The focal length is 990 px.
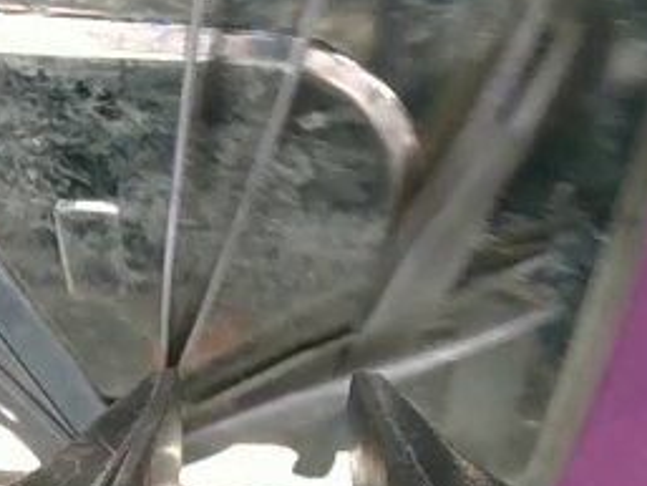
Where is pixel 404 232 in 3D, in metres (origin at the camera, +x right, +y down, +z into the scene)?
(0.014, -0.002, 0.172)

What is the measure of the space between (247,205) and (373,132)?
2.6cm

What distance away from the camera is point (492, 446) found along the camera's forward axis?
8.18 inches

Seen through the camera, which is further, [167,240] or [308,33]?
[167,240]

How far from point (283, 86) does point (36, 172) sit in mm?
47

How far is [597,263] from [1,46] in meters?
0.105

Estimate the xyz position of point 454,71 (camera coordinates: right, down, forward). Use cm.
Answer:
(1.9, -2.6, 15.1)

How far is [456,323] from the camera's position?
18.5 centimetres

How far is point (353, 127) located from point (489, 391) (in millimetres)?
67

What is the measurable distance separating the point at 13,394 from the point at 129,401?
0.304 feet

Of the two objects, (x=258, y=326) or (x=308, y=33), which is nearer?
(x=308, y=33)

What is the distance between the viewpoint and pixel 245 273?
0.182 m

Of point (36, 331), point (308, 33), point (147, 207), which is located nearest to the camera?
point (308, 33)

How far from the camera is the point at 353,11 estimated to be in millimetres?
145

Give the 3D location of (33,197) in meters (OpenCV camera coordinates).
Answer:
(-0.051, -0.008, 0.173)

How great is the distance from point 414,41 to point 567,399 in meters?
0.085

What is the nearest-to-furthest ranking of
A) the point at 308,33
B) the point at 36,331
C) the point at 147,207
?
1. the point at 308,33
2. the point at 147,207
3. the point at 36,331

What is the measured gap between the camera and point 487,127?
0.513 ft

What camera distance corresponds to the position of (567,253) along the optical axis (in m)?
0.171

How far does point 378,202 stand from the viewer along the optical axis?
169 mm

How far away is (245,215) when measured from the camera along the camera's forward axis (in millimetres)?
173

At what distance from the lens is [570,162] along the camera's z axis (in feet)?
0.522

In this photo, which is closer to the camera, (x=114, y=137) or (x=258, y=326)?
(x=114, y=137)
